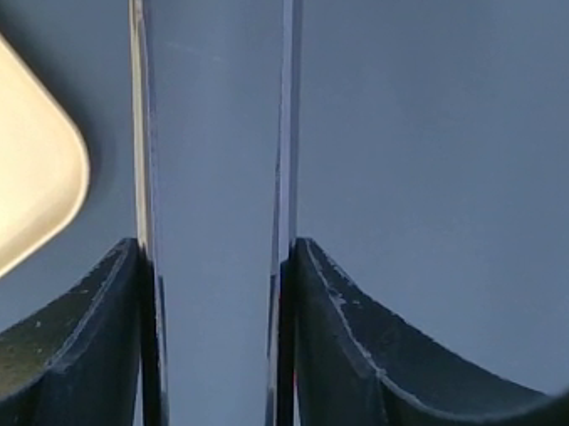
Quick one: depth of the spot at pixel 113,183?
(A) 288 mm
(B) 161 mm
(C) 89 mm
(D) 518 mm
A
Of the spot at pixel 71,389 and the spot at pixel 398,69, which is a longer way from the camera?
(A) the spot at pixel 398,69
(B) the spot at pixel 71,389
A
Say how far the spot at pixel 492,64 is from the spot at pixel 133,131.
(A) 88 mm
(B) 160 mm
B
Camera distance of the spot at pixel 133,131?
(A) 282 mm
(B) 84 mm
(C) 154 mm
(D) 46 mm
A
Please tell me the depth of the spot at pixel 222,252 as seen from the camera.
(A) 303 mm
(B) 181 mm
A
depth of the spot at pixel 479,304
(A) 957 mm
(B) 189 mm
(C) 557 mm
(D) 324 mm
D
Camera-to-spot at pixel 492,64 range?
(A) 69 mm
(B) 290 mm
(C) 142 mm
B
